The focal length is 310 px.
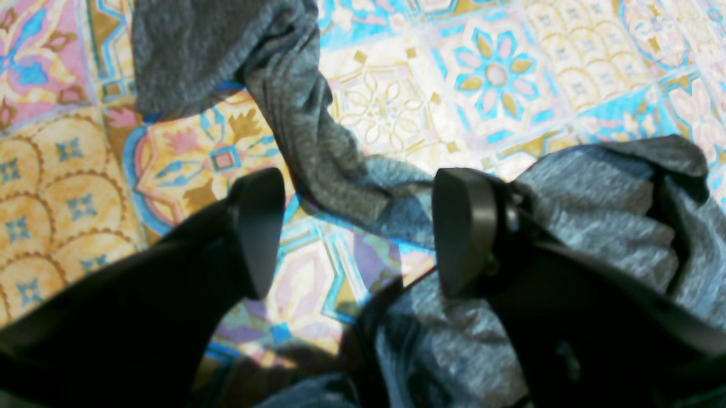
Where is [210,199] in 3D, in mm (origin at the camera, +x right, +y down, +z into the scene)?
(-78, -4, 151)

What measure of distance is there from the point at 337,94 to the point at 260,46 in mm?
49

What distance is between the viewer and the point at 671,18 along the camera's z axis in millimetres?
262

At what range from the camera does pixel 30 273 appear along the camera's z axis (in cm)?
13.0

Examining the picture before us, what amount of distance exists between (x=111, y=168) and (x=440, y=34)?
8.06 inches

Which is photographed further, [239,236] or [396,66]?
[396,66]

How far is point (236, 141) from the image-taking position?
0.529ft

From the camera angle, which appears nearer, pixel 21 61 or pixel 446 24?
pixel 21 61

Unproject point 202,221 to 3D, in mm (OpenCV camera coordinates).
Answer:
(-42, 4, 78)

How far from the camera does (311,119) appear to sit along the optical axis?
0.469 feet

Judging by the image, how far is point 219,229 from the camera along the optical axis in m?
0.076

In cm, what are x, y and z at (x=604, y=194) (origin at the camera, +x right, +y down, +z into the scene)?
(15.4, -0.8, 20.0)

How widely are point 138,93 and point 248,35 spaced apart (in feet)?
0.214

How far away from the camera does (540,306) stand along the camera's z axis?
0.230 ft

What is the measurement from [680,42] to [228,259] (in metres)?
0.383

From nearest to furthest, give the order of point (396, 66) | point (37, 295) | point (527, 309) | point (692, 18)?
point (527, 309) → point (37, 295) → point (396, 66) → point (692, 18)

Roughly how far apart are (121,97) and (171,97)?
1.34 inches

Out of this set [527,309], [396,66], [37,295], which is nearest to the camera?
[527,309]

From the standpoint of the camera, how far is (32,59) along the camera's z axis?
149 millimetres

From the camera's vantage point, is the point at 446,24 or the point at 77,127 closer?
the point at 77,127

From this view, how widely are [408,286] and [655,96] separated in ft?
0.821

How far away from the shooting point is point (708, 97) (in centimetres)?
24.9

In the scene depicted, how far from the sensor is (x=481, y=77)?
0.205 meters
